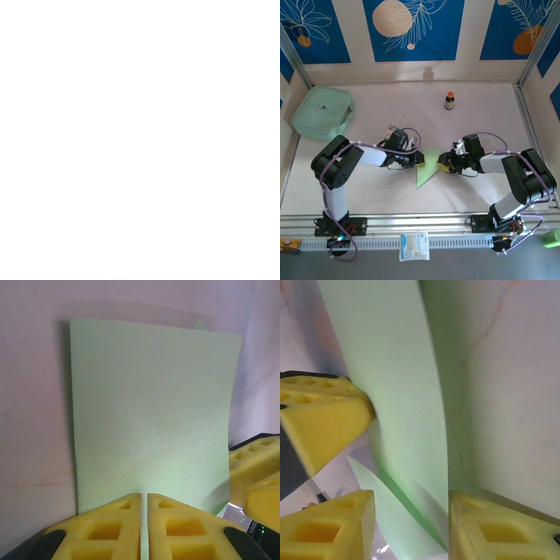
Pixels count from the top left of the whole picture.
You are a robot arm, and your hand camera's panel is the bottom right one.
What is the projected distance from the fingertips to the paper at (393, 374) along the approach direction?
About 3.1 cm.
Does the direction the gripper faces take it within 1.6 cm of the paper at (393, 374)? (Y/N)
N.
